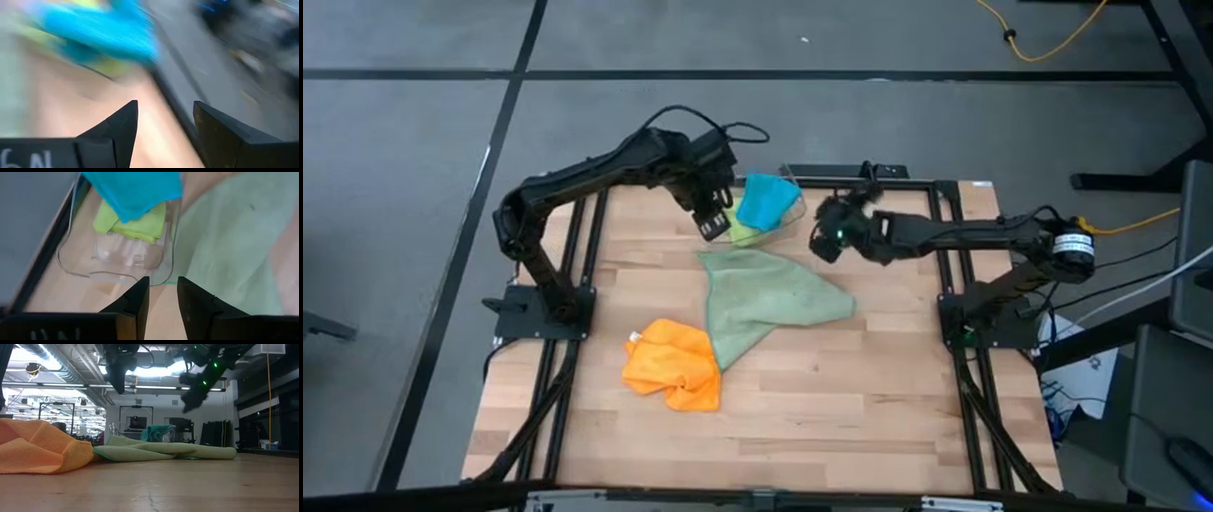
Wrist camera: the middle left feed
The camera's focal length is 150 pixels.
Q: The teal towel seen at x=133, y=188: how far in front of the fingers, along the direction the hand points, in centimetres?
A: 17.3 cm.
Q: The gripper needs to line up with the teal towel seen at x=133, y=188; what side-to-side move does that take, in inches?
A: Approximately 1.5 in to the left.
